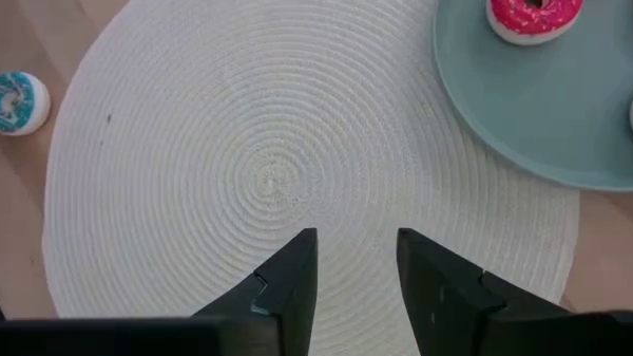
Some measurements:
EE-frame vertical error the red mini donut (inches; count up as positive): +3.0
